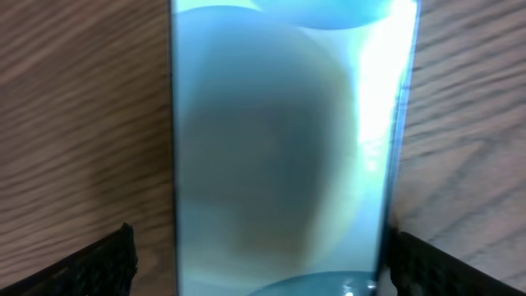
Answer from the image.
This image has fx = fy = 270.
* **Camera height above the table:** 0.10m
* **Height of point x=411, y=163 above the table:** 0.00m
